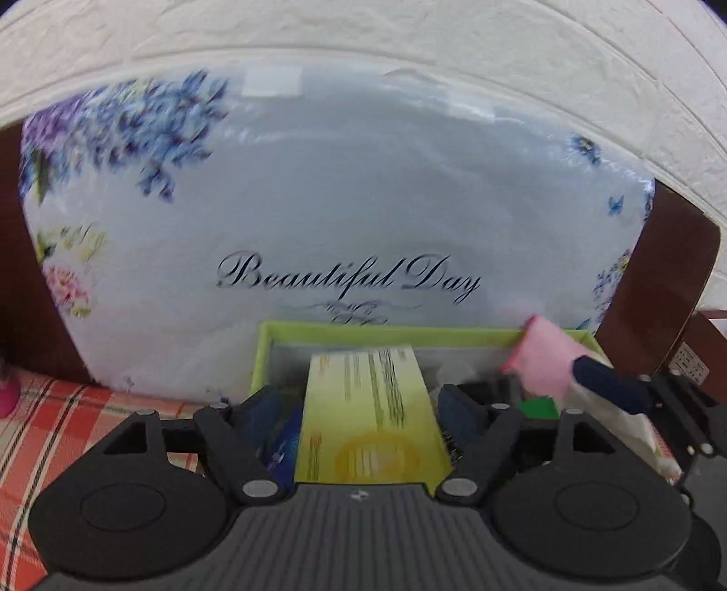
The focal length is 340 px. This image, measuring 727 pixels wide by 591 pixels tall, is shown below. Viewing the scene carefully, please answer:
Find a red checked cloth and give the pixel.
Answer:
(55, 437)

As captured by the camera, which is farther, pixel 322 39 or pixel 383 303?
pixel 383 303

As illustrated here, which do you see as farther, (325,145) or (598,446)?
(325,145)

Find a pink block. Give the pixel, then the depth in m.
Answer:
[545, 359], 0.210 m

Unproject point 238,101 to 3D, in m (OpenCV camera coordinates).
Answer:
(-0.061, -0.104, 0.140)

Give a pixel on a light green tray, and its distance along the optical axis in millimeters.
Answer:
[386,331], 230 millimeters

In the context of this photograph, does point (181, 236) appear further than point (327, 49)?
Yes

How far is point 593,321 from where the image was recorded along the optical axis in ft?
0.84

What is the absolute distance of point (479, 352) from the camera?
0.25 meters

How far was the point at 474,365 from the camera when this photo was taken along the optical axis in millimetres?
253

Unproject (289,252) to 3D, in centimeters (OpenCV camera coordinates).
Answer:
(-4.0, -3.2, 19.3)

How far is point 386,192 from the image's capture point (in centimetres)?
17.8

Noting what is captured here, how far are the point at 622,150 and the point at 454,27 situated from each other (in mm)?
164

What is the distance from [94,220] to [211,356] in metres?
0.13

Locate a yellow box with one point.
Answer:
[368, 409]

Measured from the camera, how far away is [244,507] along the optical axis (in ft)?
0.18

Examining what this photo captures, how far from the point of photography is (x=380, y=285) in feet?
0.70

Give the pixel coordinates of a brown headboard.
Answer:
(659, 291)

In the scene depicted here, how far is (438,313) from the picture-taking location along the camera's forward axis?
0.23m

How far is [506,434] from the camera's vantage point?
0.08 meters

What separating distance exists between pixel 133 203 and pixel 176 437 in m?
0.15

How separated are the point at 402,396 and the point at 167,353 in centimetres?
19.3
